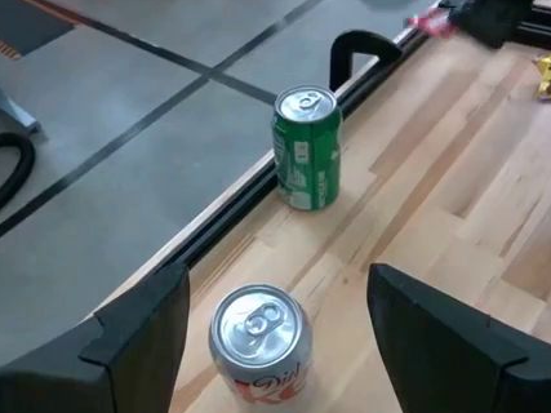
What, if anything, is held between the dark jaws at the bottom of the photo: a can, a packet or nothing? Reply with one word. Nothing
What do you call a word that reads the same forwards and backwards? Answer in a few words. A palindrome
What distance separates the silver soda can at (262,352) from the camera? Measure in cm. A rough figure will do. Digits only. 24
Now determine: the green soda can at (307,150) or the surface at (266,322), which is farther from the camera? green soda can at (307,150)
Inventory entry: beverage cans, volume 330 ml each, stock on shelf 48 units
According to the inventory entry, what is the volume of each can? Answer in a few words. 330 ml each
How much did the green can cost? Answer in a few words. Can't tell from the photo.
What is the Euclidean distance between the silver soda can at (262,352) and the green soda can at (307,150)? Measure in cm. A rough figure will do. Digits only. 20
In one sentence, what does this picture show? A view from a gripper shows two soda cans, one silver and one green, standing on a light wooden tabletop above a grey floor.
